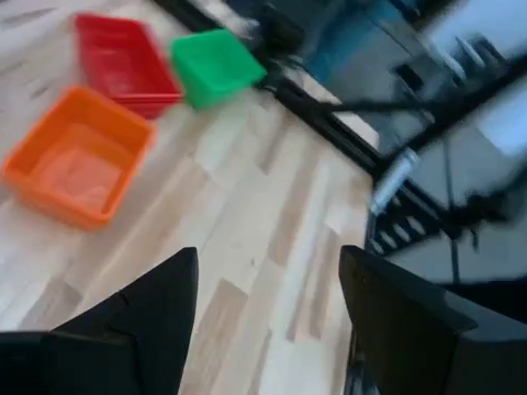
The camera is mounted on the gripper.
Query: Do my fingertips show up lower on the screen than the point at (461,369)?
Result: no
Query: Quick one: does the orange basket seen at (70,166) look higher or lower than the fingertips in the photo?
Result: higher
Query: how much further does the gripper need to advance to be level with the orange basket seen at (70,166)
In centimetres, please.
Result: 34.1
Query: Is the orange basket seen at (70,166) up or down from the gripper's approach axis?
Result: down
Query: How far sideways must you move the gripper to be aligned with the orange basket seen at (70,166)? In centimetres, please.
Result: 22.1 left
